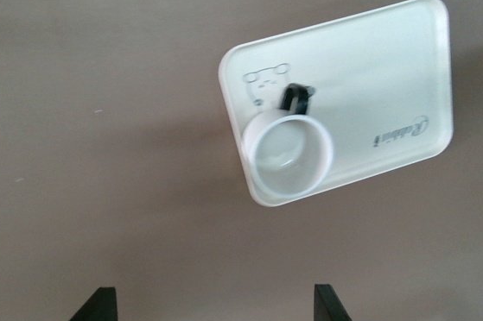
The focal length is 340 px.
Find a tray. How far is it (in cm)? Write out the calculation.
Position in the image: (391, 68)
Opposite edges: (326, 22), (367, 177)
Span in pixels = √((367 - 326)² + (177 - 22)²) = 160 px
Actual span ≈ 22.2 cm
Distance = focal length × actual span / span in pixels = 340 × 22.2 / 160 = 47.2 cm
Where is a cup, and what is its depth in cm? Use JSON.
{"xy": [288, 154], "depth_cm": 46.0}
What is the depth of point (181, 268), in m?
0.483
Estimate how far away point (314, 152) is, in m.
0.420
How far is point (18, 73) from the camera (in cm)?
37.7
